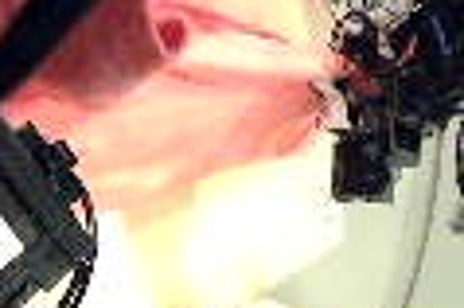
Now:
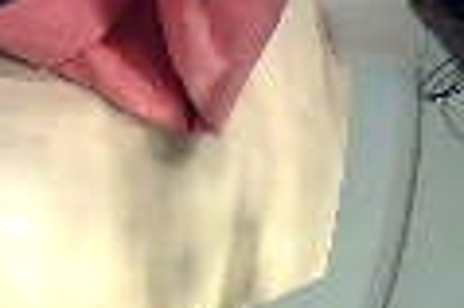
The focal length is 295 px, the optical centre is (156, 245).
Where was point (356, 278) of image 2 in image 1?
[388, 230]
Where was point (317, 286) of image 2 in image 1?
[348, 239]
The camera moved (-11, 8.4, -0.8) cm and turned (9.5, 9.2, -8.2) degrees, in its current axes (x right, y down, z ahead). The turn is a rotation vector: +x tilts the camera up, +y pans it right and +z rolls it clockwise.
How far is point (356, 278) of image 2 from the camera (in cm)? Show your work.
In image 1: (388, 230)
Lens distortion: too large to triangulate
Depth ≈ 104.0 cm
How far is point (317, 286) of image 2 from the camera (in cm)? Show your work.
In image 1: (348, 239)
Lens distortion: too large to triangulate
Depth ≈ 116.6 cm
